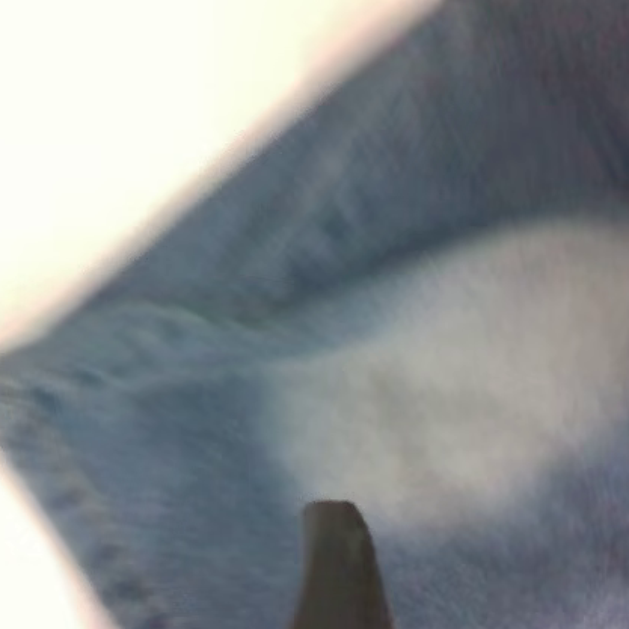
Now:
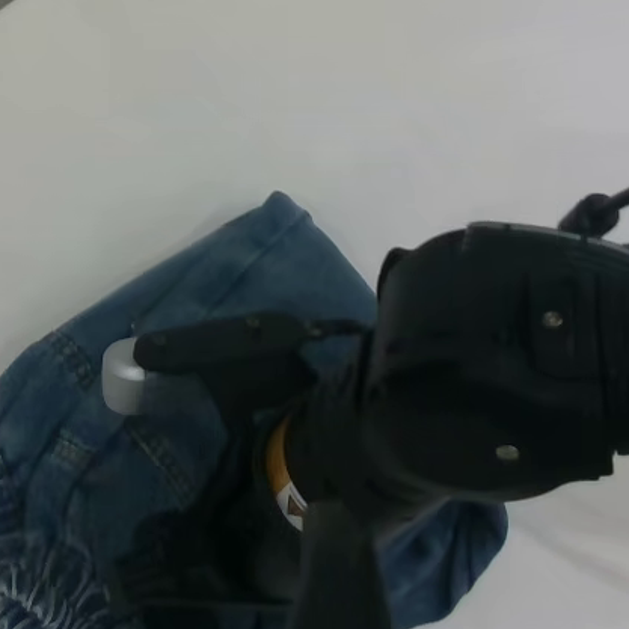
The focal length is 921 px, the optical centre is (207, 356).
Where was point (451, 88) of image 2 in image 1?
out of view
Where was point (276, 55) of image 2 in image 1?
out of view
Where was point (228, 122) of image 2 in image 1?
out of view
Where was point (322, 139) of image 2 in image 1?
out of view
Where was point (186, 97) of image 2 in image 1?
out of view
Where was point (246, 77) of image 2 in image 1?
out of view
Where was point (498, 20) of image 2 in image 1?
out of view
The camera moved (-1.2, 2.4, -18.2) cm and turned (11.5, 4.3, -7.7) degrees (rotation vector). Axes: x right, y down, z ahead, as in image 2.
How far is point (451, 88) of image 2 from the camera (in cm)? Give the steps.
In image 1: out of view, so can't triangulate
Depth ≈ 54.4 cm
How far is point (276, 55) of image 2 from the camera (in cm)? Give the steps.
In image 1: out of view, so can't triangulate
Depth ≈ 55.9 cm
